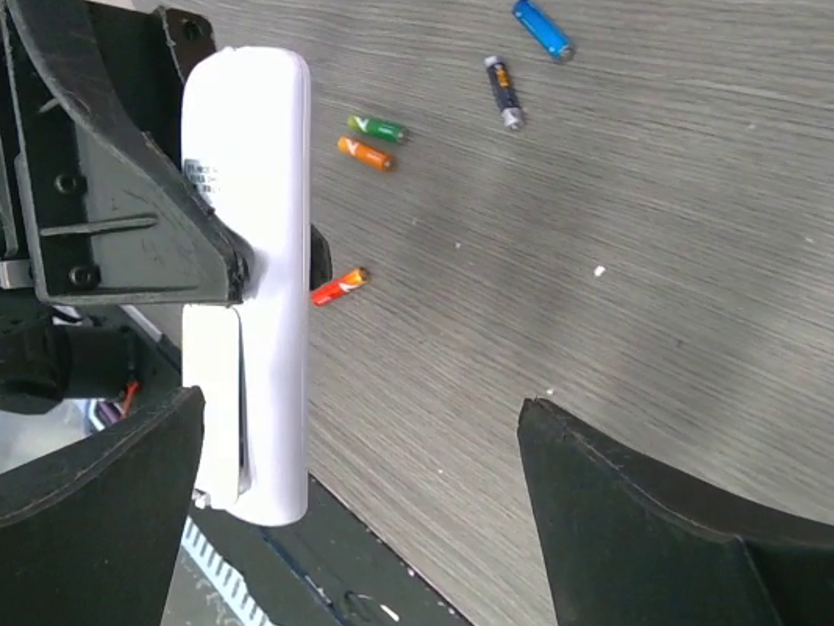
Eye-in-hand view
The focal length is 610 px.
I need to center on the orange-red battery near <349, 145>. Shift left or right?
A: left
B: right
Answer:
A: left
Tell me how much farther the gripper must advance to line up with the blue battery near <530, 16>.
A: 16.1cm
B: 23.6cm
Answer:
B: 23.6cm
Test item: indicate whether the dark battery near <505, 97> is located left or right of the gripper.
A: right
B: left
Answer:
A: right
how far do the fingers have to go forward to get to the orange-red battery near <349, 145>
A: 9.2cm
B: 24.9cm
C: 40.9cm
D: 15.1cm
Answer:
B: 24.9cm
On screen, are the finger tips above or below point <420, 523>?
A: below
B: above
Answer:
B: above
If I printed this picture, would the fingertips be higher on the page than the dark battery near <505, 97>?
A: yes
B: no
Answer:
B: no
